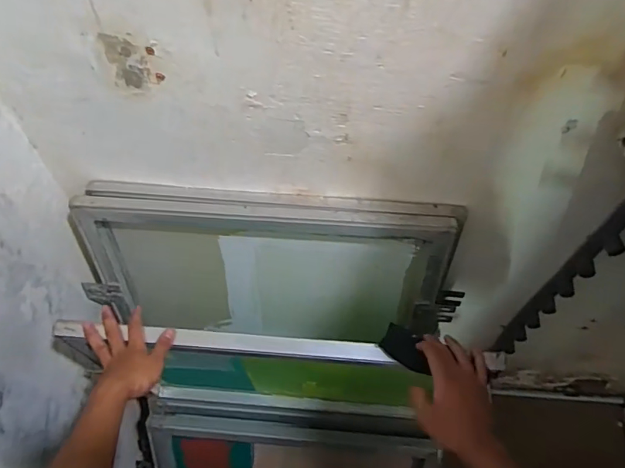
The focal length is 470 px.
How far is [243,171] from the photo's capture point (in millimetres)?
809

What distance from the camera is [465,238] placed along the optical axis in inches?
36.06

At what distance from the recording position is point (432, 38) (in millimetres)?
570

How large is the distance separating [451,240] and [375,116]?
26.3 centimetres

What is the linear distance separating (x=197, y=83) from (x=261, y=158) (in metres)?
0.164

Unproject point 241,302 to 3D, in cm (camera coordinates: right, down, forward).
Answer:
(-15.5, 14.8, 102.0)

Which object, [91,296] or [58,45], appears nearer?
[58,45]

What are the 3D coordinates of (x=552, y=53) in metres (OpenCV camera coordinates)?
(0.289, -0.217, 0.565)

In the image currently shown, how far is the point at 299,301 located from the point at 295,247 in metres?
0.148

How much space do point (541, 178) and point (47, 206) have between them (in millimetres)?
850

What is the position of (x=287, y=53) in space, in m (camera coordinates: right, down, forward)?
(-0.032, -0.233, 0.605)

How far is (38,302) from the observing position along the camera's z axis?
835 mm

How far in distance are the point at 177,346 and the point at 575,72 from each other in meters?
0.662

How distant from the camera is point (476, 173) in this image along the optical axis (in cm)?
77.7

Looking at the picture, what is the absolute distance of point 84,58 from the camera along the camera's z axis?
63.5 cm

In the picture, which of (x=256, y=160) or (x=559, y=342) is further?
(x=559, y=342)

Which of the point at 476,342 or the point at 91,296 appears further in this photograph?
the point at 476,342

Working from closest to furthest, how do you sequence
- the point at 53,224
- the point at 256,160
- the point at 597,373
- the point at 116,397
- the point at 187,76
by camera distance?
the point at 116,397 → the point at 187,76 → the point at 256,160 → the point at 53,224 → the point at 597,373

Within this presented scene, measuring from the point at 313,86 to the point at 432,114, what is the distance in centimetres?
17.3

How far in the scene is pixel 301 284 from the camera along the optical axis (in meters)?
1.000

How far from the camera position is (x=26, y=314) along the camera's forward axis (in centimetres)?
80.3

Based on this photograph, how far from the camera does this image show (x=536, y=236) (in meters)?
0.892

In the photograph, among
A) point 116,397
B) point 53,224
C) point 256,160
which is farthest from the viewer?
point 53,224
